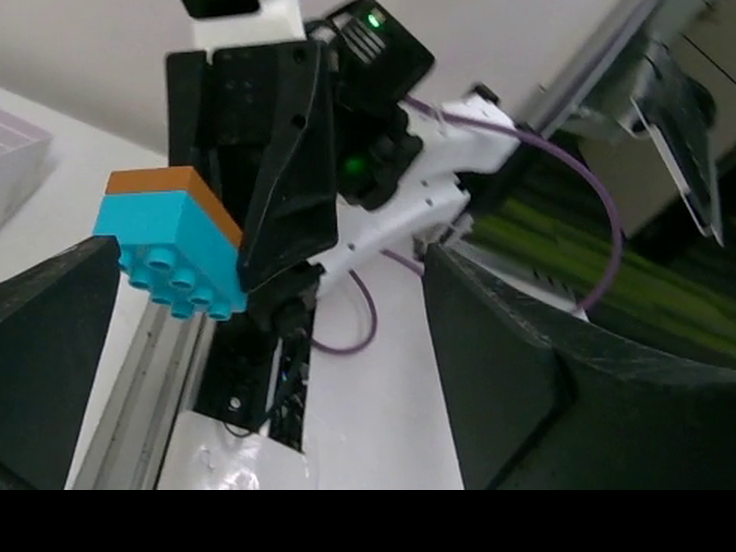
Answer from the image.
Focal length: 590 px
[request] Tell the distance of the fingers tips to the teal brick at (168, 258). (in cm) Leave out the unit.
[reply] 4.8
